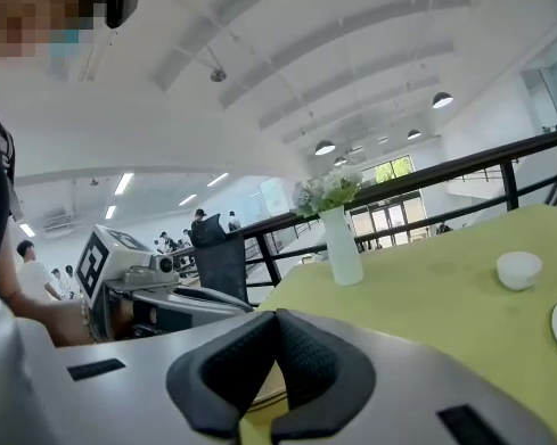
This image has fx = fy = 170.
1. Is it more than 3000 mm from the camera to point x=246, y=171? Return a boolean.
True
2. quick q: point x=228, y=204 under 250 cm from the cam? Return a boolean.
False
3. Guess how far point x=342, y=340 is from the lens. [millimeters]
64
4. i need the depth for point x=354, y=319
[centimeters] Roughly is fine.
33
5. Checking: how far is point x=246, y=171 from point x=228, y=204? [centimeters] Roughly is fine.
226
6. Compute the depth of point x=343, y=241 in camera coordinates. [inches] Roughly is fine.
19
